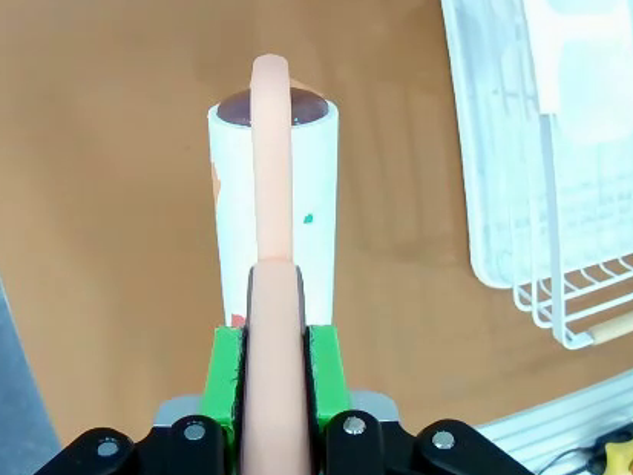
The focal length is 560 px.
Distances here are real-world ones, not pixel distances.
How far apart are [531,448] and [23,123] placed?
72.6 centimetres

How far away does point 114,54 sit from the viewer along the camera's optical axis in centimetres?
40.8

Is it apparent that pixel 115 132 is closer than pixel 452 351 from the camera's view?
Yes

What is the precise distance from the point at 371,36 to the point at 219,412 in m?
0.395

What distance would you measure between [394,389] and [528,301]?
158 mm

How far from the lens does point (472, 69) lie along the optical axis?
0.458m

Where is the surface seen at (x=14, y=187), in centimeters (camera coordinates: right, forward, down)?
(-25.4, 42.0, -4.0)

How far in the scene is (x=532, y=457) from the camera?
2.316 feet

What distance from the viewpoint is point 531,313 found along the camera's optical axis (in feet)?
1.746

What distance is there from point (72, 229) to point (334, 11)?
285 millimetres

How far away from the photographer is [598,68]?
1.574 feet

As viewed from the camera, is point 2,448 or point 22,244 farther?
point 2,448

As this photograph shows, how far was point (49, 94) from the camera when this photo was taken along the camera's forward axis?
40.6cm

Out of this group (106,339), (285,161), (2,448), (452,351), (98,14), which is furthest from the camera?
(2,448)

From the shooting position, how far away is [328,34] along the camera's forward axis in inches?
17.10

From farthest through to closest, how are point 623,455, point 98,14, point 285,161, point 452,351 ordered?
1. point 623,455
2. point 452,351
3. point 98,14
4. point 285,161

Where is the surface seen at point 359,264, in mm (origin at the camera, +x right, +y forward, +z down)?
(38, 492, 24)

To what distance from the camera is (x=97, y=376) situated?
0.477m

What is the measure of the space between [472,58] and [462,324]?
249 millimetres

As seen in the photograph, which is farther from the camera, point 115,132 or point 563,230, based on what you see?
point 563,230

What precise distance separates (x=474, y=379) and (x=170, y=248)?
330 millimetres

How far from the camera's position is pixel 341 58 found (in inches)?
17.39

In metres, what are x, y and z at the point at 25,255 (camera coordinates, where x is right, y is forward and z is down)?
(-0.251, 0.437, 0.017)
